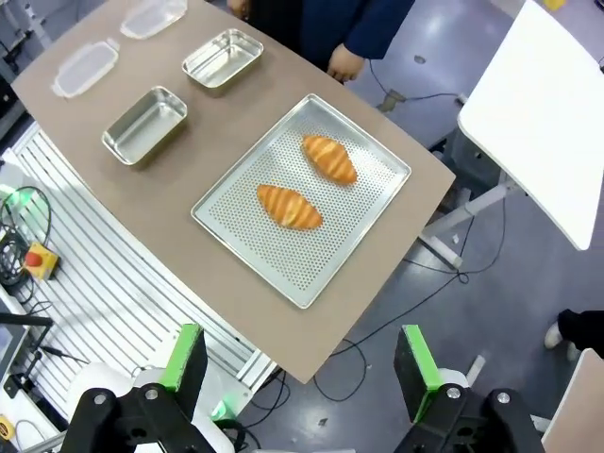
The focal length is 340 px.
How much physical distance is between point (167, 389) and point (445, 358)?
69.56 inches

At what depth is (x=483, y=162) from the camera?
1.366 metres

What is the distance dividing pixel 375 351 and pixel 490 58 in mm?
2324

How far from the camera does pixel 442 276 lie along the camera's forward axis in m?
1.671

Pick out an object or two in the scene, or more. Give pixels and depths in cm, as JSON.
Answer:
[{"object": "containers", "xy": [144, 124], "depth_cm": 71.1}, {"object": "breads", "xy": [290, 207], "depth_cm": 66.2}]

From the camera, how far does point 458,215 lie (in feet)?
4.334

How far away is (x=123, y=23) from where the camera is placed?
78.3 cm

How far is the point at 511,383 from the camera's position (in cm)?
157.4

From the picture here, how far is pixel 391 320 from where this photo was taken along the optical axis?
5.215 ft

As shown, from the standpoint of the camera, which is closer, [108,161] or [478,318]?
[108,161]

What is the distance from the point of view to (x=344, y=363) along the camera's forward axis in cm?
151.6

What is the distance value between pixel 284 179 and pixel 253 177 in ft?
0.219

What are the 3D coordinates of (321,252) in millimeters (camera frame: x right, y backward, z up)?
(37, -697, -38)

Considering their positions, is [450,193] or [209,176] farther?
[450,193]

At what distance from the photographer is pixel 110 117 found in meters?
0.710

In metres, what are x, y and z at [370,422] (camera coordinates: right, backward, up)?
(0.324, -1.459, -0.911)

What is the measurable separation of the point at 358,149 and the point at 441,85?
167.1 cm

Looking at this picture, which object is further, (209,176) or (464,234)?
(464,234)
